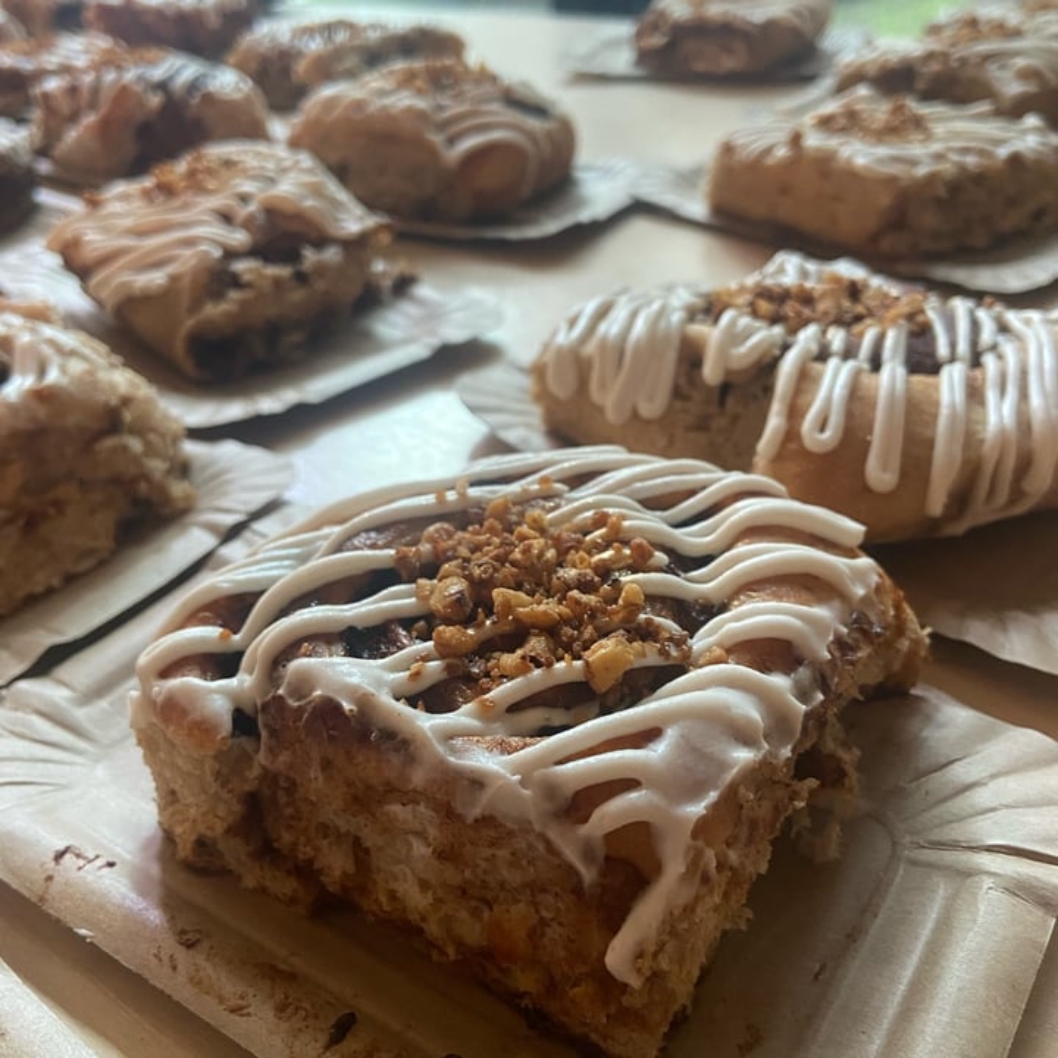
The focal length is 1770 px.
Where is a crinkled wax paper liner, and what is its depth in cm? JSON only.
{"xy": [623, 58], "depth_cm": 95.3}
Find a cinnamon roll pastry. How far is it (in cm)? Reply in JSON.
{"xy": [225, 254], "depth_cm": 59.4}
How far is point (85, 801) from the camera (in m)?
0.430
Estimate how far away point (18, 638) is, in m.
0.479
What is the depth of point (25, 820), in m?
0.423
